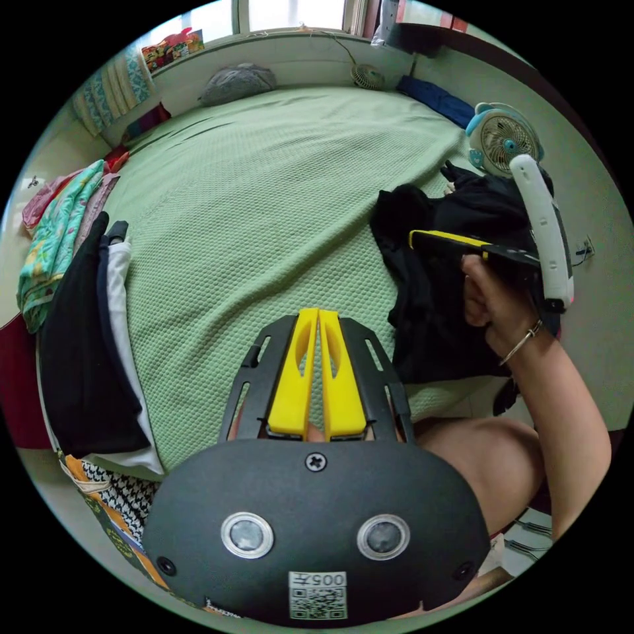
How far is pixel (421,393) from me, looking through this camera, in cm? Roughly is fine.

20 cm

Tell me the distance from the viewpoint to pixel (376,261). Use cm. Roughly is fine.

24 cm

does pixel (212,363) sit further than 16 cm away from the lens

Yes

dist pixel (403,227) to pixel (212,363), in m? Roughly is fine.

0.32 m

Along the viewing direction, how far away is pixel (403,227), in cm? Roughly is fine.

23 cm

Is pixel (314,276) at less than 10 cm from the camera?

No

